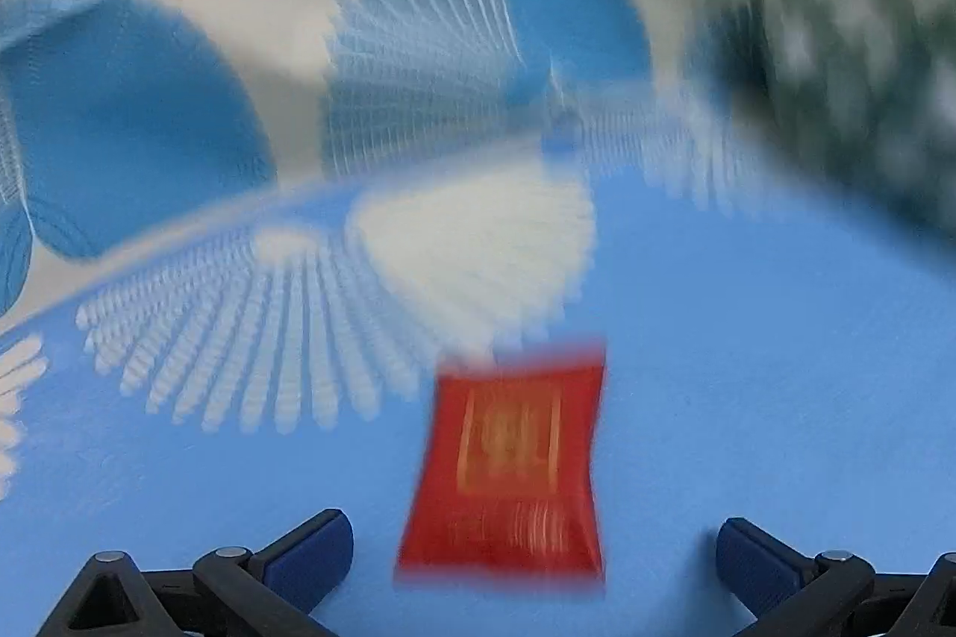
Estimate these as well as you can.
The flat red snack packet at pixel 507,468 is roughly 49 millimetres across.
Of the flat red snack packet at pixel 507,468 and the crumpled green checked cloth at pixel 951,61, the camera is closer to the flat red snack packet.
